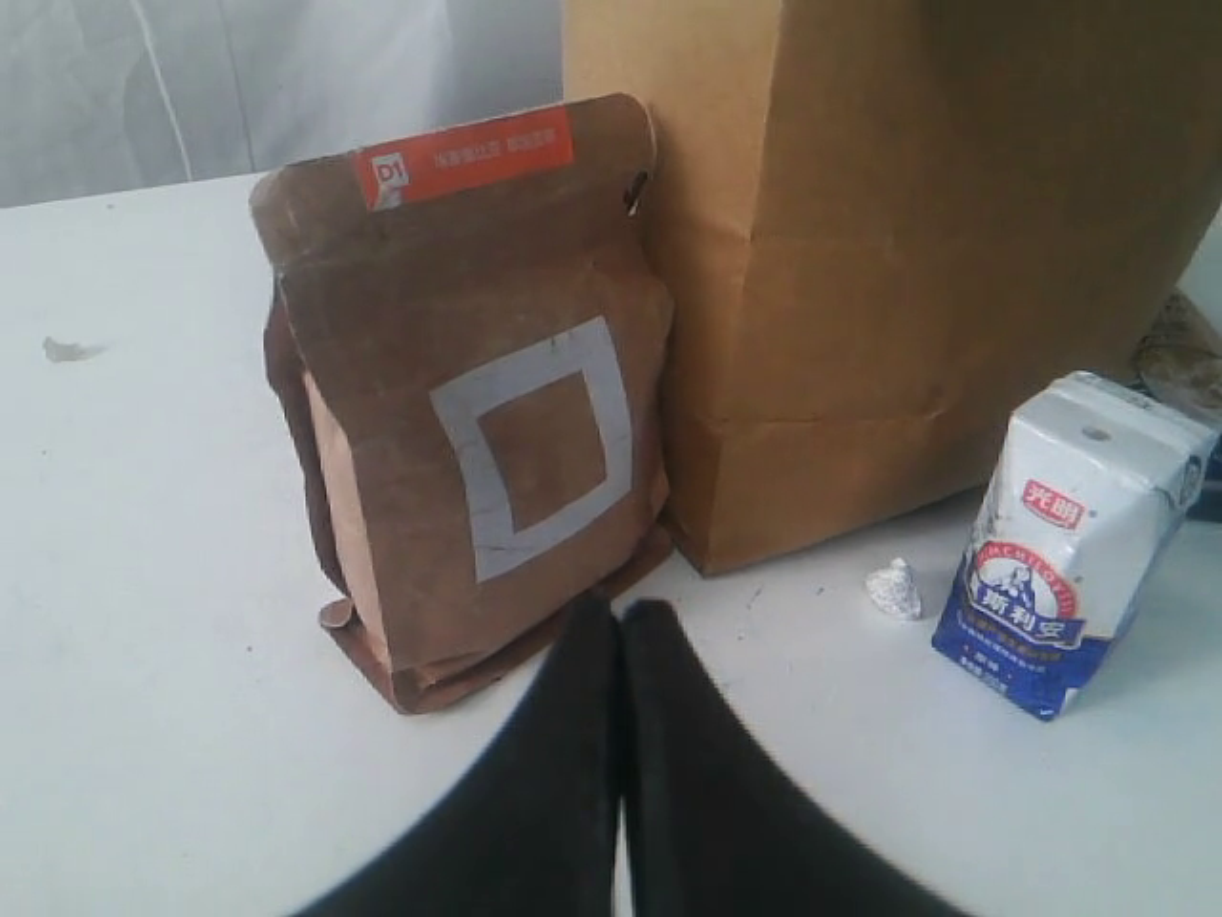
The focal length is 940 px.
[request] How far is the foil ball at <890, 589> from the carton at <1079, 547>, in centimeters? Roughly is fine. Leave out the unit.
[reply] 7
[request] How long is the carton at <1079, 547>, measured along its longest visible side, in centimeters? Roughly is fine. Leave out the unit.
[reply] 10
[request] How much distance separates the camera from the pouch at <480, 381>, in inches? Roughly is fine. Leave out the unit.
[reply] 10
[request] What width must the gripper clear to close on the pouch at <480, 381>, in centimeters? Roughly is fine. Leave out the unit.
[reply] 11
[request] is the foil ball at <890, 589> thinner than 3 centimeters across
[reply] Yes
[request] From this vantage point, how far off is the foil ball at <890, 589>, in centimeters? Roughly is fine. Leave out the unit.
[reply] 33
